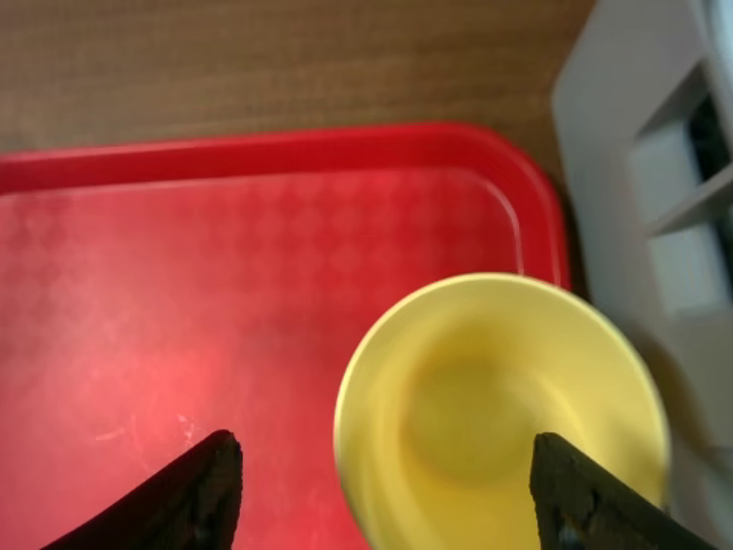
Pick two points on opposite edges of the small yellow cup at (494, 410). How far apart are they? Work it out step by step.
Actual span ~ 7.5 cm
Opposite edges: (336, 410), (663, 410)
Span in the image = 663 - 336 = 327 px
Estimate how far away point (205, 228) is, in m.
0.225
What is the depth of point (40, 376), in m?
0.216
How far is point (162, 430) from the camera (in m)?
0.205
